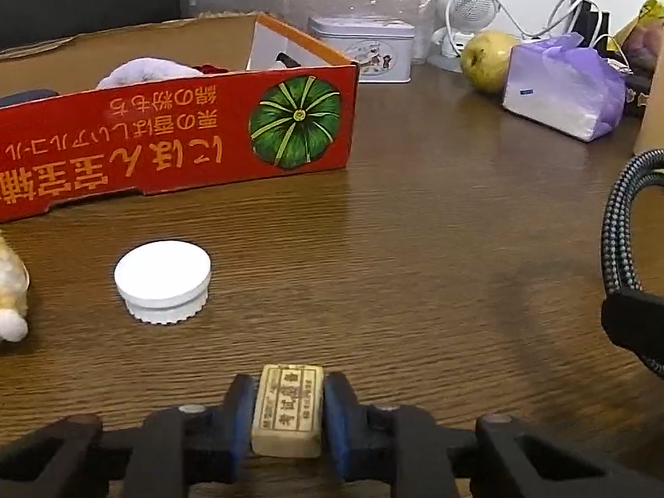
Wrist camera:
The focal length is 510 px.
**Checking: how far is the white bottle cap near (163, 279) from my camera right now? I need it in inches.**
7.9 inches

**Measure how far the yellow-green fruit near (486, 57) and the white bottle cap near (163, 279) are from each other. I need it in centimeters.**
42.1 centimeters

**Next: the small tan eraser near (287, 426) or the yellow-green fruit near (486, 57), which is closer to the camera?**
the small tan eraser

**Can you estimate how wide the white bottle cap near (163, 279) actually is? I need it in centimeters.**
3.9 centimeters

